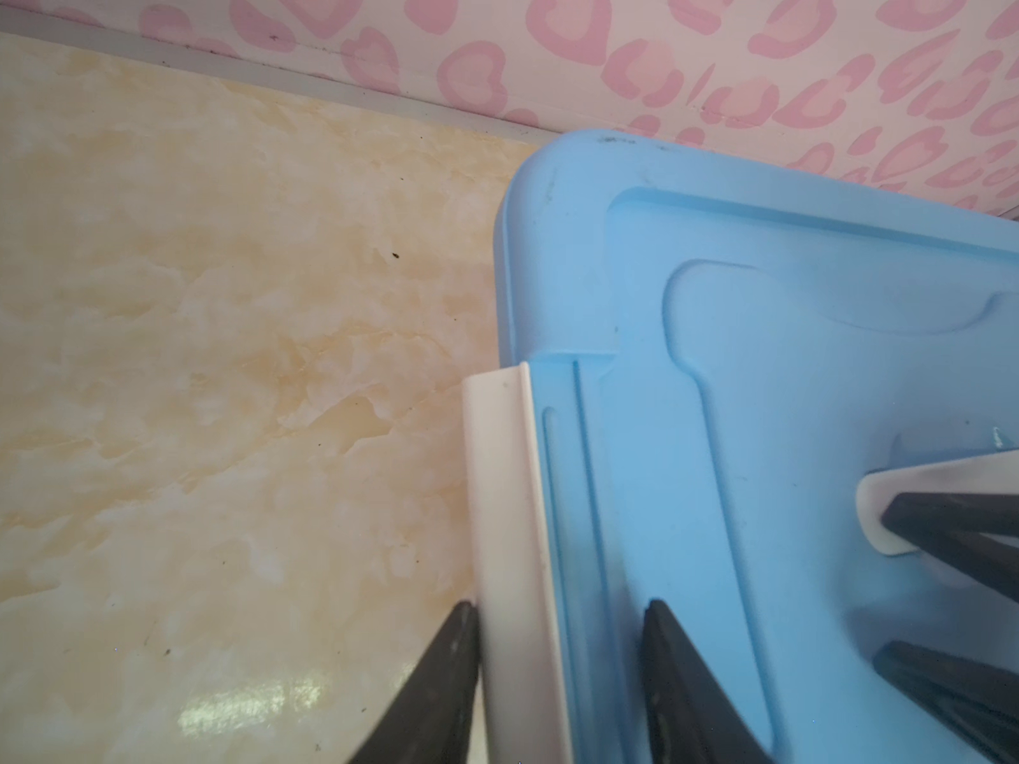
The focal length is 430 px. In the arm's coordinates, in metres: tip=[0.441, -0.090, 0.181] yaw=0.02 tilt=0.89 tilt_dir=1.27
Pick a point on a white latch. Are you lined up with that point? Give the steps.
White latch: pixel (504, 495)
Going straight down, the gripper lands at: (553, 628)
Offset right in the image ≈ -0.012 m
Offset up in the image ≈ 0.026 m
Image right, in the arm's axes = (cos(yaw), sin(yaw)) = (cos(0.02), sin(0.02)) = (1.000, 0.020)
Image up, in the arm's axes = (-sin(yaw), cos(yaw)) = (-0.020, 1.000)
Move = offset right × image right + offset up × image up = -0.012 × (1.000, 0.020) + 0.026 × (-0.020, 1.000) = (-0.013, 0.026) m
New position = tip + move = (0.441, -0.090) + (-0.013, 0.026) = (0.428, -0.064) m
Distance to move = √((-0.013)² + 0.026²) = 0.029 m
Lined up (within 0.02 m)? 0.029 ≥ 0.02, so no
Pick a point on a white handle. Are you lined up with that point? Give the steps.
White handle: pixel (954, 473)
Going straight down, the gripper lands at: (553, 628)
Offset right in the image ≈ 0.145 m
Offset up in the image ≈ 0.037 m
Image right, in the arm's axes = (cos(yaw), sin(yaw)) = (cos(0.02), sin(0.02)) = (1.000, 0.020)
Image up, in the arm's axes = (-sin(yaw), cos(yaw)) = (-0.020, 1.000)
Move = offset right × image right + offset up × image up = 0.145 × (1.000, 0.020) + 0.037 × (-0.020, 1.000) = (0.144, 0.040) m
New position = tip + move = (0.441, -0.090) + (0.144, 0.040) = (0.585, -0.050) m
Distance to move = √(0.144² + 0.040²) = 0.149 m
Lined up (within 0.02 m)? 0.149 ≥ 0.02, so no
